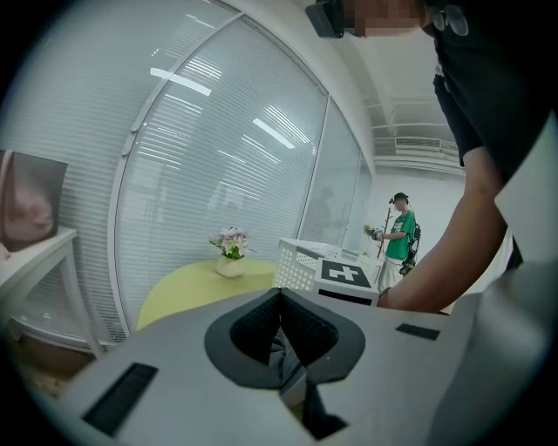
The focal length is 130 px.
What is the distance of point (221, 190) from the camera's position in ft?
2.01

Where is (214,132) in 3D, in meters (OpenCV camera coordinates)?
(-0.309, -0.437, 0.515)

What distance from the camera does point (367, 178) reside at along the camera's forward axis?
7.079ft

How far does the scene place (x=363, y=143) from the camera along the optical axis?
170.9 cm

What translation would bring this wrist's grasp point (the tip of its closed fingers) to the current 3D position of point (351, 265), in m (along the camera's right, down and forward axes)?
(0.087, 0.000, 0.045)

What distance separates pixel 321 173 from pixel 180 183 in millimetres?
1059

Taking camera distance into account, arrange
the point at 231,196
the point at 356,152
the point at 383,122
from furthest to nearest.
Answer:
the point at 383,122, the point at 356,152, the point at 231,196

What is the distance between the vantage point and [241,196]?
692 mm

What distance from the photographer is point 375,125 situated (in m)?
2.02

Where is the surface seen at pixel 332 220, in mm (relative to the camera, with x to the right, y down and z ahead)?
(604, -41, 1423)

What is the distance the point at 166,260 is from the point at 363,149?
8.681 ft

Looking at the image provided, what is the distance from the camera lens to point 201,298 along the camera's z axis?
318 millimetres

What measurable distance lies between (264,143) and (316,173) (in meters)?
0.55

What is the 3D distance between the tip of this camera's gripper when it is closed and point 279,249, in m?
0.28

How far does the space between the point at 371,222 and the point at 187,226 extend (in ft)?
9.96

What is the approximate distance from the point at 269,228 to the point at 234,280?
1.504 ft

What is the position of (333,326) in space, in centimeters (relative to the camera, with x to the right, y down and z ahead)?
(2.6, 5.0, 5.2)

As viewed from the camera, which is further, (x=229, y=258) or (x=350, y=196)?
(x=350, y=196)

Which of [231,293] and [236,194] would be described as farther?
[236,194]

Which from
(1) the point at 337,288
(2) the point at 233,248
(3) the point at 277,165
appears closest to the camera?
(1) the point at 337,288

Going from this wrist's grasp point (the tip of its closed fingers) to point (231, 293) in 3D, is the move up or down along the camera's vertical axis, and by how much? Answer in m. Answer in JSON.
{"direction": "down", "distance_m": 0.172}

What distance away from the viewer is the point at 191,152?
0.48 m

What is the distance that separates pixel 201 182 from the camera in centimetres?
54.1

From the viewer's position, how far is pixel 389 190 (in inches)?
91.06

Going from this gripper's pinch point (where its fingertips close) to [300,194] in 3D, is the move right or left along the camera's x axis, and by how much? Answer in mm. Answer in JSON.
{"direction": "right", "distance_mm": 156}

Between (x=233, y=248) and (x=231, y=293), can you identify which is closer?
(x=231, y=293)

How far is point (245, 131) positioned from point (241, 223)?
0.51 m
